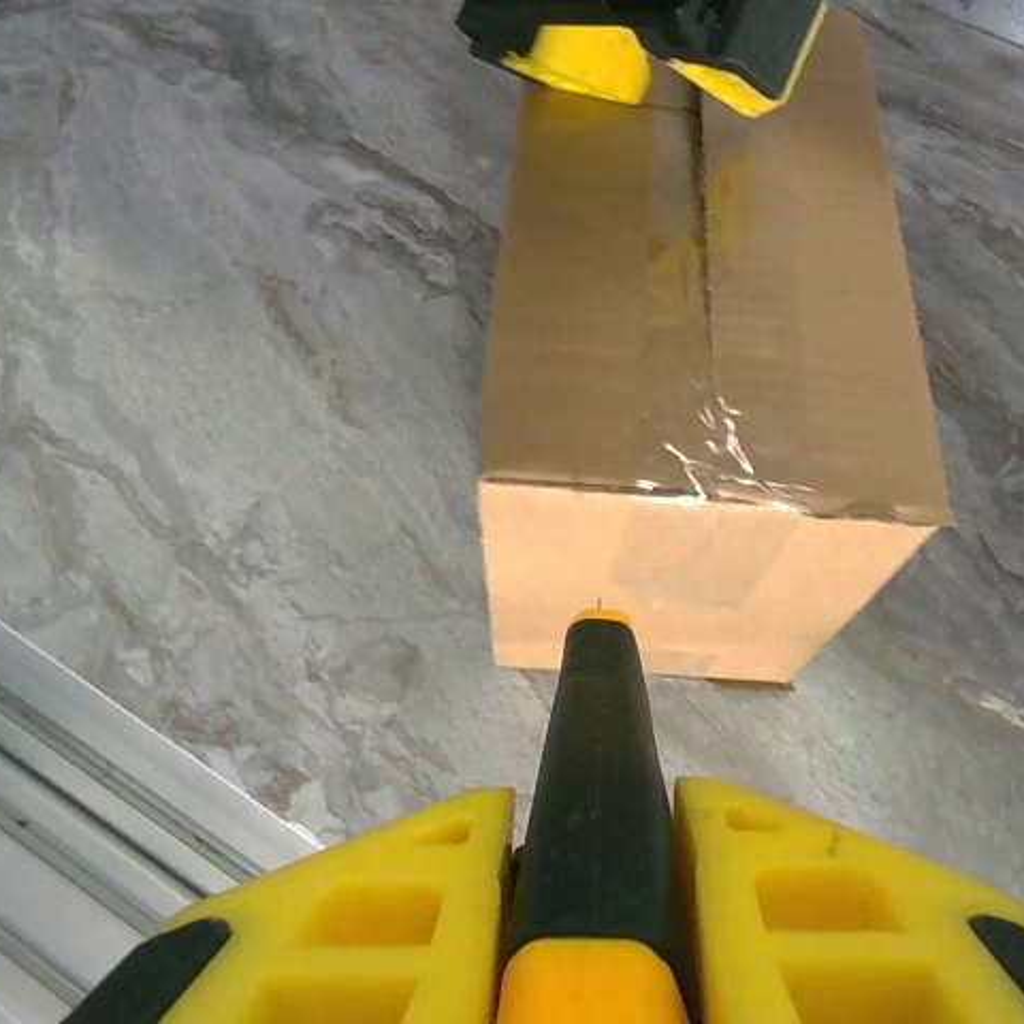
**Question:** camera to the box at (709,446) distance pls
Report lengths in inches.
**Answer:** 9.0 in

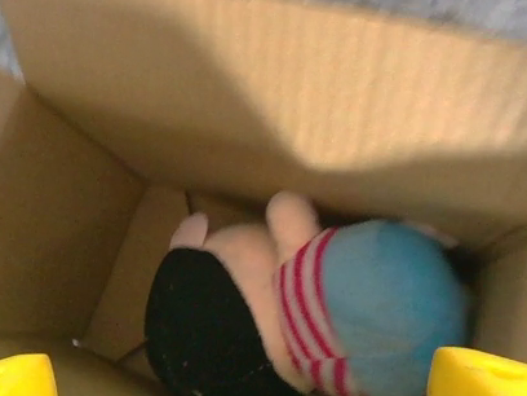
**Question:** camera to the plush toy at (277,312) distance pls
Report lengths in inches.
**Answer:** 9.8 in

